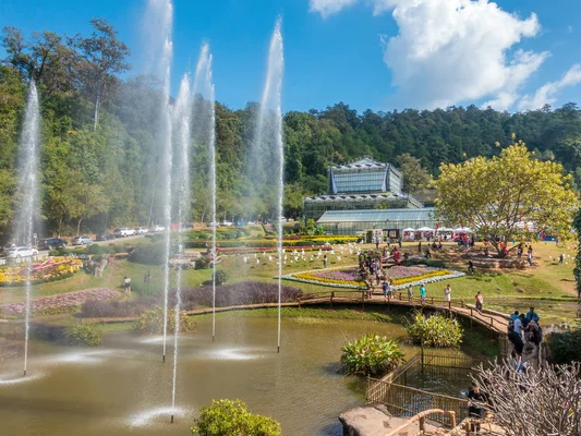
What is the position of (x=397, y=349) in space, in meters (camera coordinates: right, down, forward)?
(4.15, 5.10, 16.95)

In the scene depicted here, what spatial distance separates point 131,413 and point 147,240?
143 ft

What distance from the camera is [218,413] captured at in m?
9.40

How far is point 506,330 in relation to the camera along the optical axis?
1915 centimetres

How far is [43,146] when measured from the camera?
193 ft

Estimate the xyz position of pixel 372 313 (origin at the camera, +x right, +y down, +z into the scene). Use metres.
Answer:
(4.94, 5.77, 26.39)

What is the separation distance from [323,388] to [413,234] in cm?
4750

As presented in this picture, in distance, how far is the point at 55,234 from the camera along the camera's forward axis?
5724cm

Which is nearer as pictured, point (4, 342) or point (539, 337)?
point (539, 337)

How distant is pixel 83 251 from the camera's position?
4220cm

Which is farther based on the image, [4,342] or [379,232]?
[379,232]

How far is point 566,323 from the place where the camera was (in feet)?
71.9

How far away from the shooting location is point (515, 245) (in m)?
45.2

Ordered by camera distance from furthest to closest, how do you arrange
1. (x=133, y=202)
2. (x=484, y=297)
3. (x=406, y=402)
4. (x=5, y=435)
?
(x=133, y=202) → (x=484, y=297) → (x=406, y=402) → (x=5, y=435)

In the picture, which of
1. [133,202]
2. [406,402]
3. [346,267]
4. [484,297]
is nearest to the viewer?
[406,402]

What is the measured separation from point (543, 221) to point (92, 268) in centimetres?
3932

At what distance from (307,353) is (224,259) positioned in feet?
77.6

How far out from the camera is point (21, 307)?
2667cm

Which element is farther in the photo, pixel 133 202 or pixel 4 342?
pixel 133 202

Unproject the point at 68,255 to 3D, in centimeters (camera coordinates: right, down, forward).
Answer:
(-2061, 349, 4058)

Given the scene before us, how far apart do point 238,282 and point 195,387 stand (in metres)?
16.0

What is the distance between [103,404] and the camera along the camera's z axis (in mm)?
13451

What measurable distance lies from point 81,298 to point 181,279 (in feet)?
24.0
